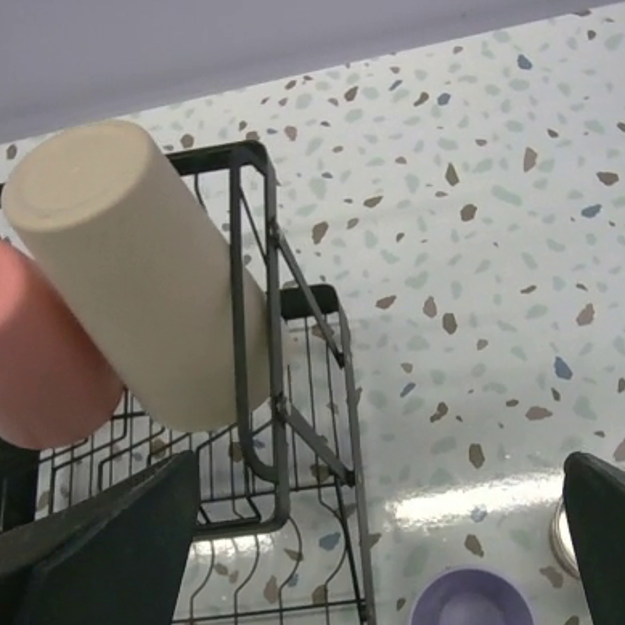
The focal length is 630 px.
- Would 'it's to the left of the tall beige cup seen at [132, 272]' be a correct hint for locating the pink cup seen at [4, 346] in this photo?
= yes
- Looking at a transparency of this image from its reverse side, is the pink cup seen at [4, 346] to the left or right?
= right
